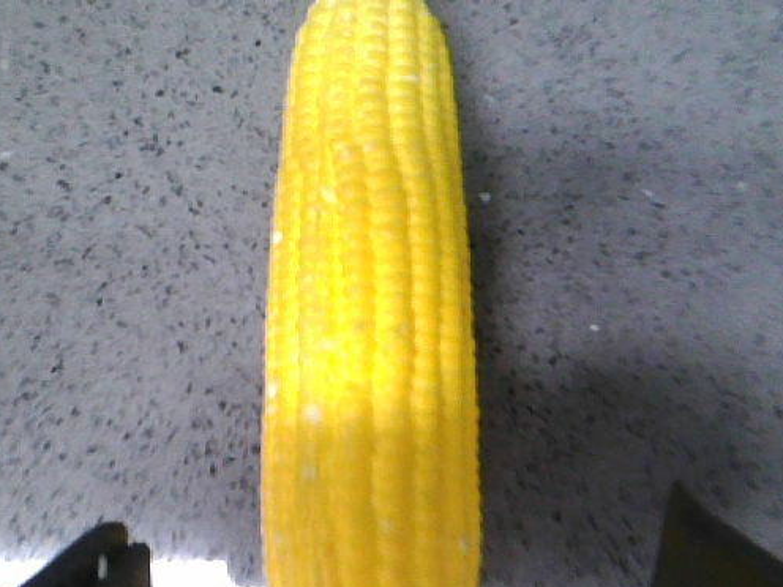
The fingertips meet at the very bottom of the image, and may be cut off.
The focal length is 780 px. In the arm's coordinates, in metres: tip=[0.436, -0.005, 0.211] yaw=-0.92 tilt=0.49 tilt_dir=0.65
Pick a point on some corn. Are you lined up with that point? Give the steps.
Corn: pixel (370, 505)
Going straight down, the gripper lands at: (403, 540)
Offset right in the image ~ -0.007 m
Offset up in the image ~ 0.008 m
Image right, in the arm's axes = (cos(yaw), sin(yaw)) = (cos(-0.92), sin(-0.92)) = (0.606, -0.796)
Image up, in the arm's axes = (-sin(yaw), cos(yaw)) = (0.796, 0.606)
Move = offset right * image right + offset up * image up = -0.007 * (0.606, -0.796) + 0.008 * (0.796, 0.606) = (0.002, 0.010) m
New position = tip + move = (0.436, -0.005) + (0.002, 0.010) = (0.438, 0.005) m
Length of the move = sqrt(0.002**2 + 0.010**2) = 0.010 m
Lined up (within 0.02 m)? 0.010 < 0.02, so yes
